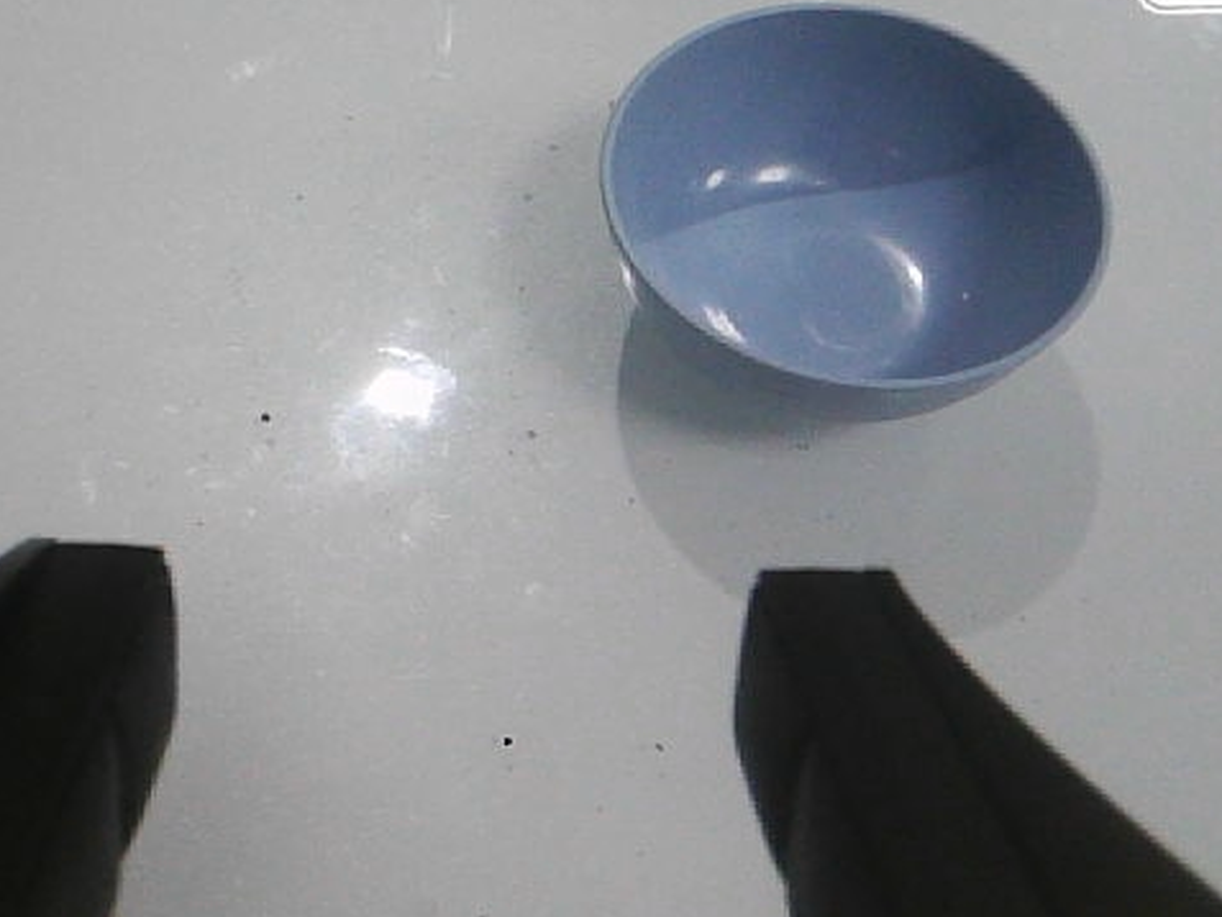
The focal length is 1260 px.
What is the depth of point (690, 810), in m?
0.306
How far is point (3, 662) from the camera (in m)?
0.097
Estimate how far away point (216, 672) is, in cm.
32.5
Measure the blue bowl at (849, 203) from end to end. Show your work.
Actual size ≈ 13.0 cm
Edges: (620, 99), (1078, 310)
Size in the image = √((1078 − 620)² + (310 − 99)²) = 504 px
